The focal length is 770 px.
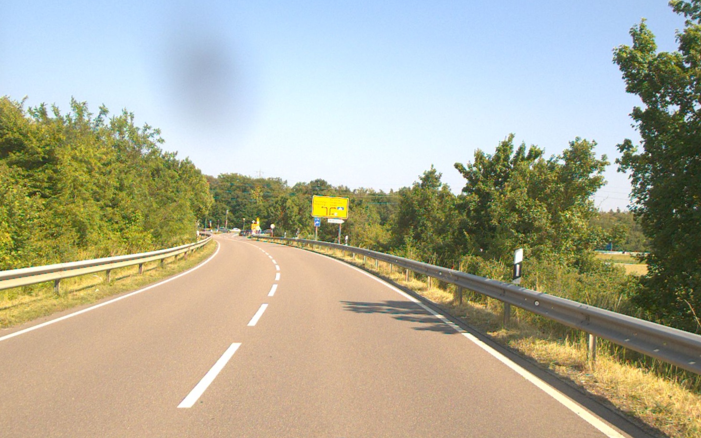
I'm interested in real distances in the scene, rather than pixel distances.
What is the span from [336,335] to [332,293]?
7891mm

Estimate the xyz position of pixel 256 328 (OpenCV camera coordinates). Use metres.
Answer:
(-1.49, 1.66, 12.19)

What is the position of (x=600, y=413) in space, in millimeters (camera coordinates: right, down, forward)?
(2138, 1585, 6550)

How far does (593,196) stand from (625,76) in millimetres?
11019

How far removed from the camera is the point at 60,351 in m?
9.68

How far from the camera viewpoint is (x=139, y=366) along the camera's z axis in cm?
866

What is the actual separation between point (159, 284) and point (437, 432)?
16798mm

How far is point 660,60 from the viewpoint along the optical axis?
43.0ft

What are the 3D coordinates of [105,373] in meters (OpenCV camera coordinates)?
(-2.60, 1.56, 8.10)

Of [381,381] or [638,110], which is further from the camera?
[638,110]

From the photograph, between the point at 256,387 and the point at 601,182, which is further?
the point at 601,182

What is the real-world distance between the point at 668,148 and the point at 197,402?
9.38m

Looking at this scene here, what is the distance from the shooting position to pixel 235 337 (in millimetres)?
11033

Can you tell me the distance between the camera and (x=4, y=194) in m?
19.4

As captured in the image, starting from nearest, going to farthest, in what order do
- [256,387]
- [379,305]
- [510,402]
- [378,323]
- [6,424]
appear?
1. [6,424]
2. [510,402]
3. [256,387]
4. [378,323]
5. [379,305]

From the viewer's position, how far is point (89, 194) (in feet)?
107

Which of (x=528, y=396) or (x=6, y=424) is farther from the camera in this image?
(x=528, y=396)

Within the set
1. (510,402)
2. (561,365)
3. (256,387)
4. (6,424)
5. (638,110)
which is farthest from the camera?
(638,110)

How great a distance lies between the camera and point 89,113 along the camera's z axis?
126ft

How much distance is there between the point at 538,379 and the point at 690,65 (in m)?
7.64

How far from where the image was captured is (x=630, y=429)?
20.1 feet

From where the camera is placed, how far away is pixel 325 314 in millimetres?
14336

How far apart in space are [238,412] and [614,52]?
31.4 ft
